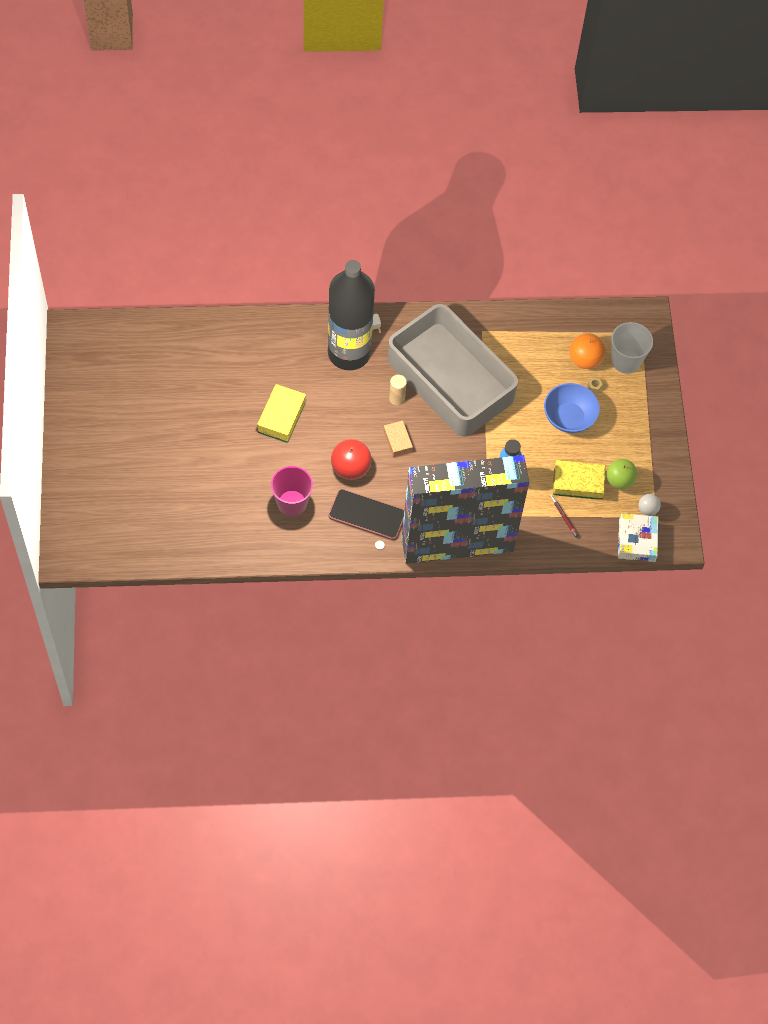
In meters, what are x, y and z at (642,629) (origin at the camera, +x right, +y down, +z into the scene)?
(0.584, 0.265, 4.402)

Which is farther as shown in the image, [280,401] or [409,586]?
[409,586]

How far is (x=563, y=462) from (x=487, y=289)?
41.95 inches

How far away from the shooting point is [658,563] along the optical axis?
3778 mm

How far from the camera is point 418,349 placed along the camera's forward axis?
3968mm

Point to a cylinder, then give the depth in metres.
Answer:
[397, 389], 3.855 metres

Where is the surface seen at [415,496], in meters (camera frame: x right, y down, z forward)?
(0.057, -0.028, 3.501)

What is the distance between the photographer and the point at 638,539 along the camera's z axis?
148.32 inches

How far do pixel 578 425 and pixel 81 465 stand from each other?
98.9 cm

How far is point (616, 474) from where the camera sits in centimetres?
380.3

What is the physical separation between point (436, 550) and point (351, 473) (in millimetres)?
229

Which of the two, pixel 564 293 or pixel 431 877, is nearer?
pixel 431 877

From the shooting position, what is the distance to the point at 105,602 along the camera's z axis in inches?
172.51

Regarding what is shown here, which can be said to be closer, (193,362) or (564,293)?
(193,362)

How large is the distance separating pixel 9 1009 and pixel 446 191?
225.1 cm

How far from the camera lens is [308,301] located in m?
4.76

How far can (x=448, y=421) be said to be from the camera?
3882 mm

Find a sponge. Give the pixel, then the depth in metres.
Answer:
[579,479], 3.817 metres

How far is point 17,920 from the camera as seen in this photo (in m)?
4.05
